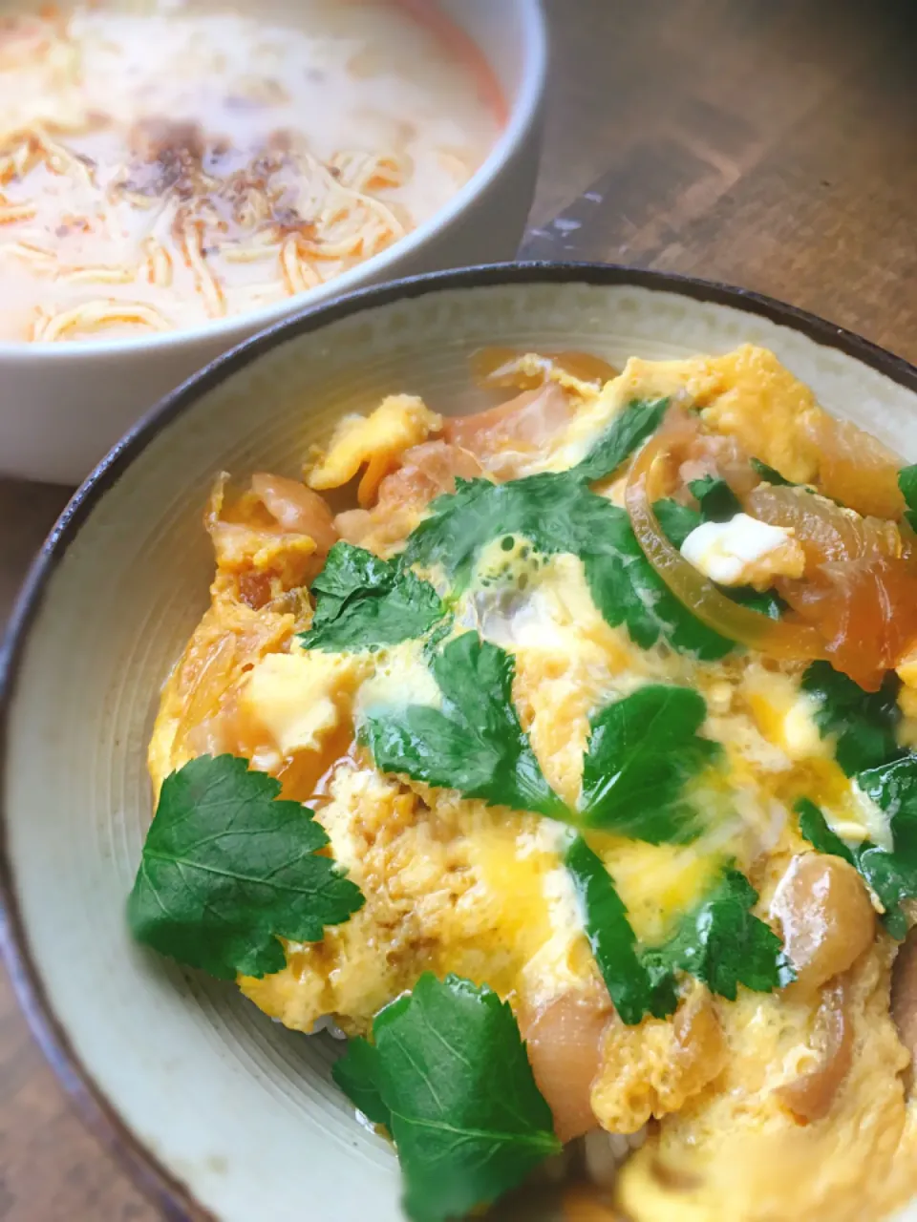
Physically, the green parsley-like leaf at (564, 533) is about 0.061 meters in length.
